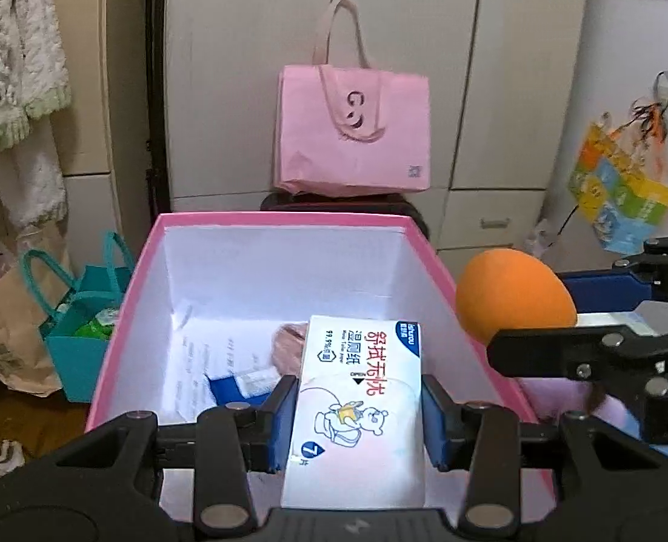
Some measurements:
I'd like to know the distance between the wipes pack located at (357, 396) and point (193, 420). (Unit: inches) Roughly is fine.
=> Looks like 8 inches.
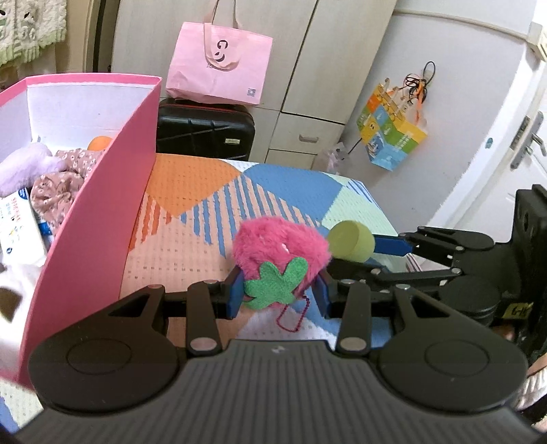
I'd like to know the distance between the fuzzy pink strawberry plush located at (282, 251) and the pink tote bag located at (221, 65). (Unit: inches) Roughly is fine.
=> Looks like 30 inches.
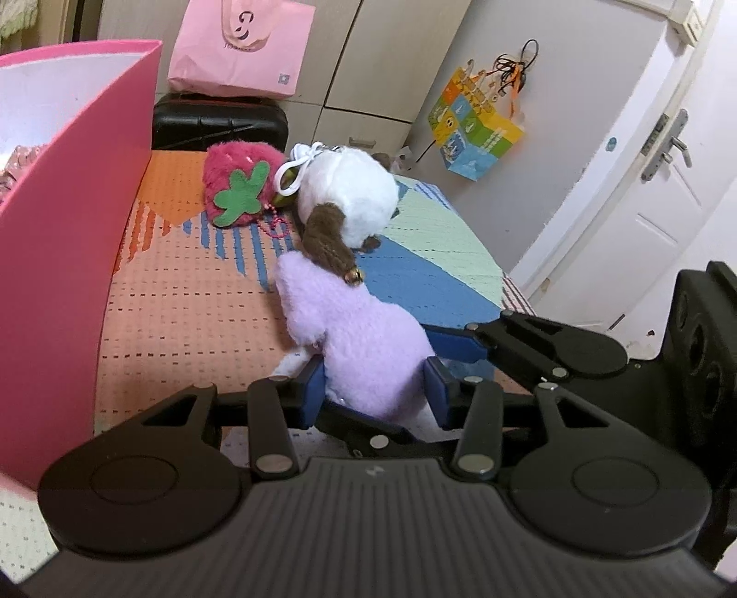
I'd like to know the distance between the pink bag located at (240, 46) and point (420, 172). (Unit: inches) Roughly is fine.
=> Looks like 28 inches.
